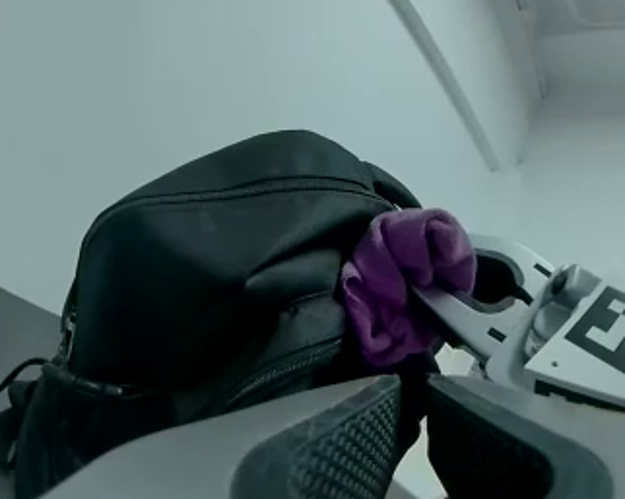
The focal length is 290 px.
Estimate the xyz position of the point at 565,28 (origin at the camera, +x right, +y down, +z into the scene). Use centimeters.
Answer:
(147.9, -144.4, 109.5)

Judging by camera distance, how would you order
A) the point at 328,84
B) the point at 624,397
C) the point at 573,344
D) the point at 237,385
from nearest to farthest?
the point at 624,397 → the point at 573,344 → the point at 237,385 → the point at 328,84

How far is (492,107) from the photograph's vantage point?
123.9 centimetres

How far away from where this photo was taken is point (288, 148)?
19.9cm

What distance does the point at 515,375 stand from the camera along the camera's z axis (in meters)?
0.131

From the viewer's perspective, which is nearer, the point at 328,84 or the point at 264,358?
the point at 264,358

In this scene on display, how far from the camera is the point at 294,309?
162mm

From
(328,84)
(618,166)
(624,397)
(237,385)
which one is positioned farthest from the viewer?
(618,166)

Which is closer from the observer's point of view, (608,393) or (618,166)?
(608,393)

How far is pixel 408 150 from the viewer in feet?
3.536

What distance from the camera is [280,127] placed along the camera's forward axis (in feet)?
2.663

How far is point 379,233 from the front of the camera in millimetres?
187

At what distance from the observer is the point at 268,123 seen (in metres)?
0.792

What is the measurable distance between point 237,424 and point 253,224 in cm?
10.2

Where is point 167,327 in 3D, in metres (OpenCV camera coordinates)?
(-0.080, 0.042, 0.162)

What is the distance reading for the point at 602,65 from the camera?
107.8 centimetres

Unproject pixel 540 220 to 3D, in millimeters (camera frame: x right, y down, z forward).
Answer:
(1233, -156, 1278)

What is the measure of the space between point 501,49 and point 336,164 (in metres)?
1.725

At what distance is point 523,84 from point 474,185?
0.821m

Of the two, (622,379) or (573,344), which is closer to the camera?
(622,379)

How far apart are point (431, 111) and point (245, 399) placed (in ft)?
4.188

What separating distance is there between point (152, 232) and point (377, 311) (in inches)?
5.48

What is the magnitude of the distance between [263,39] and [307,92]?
194mm
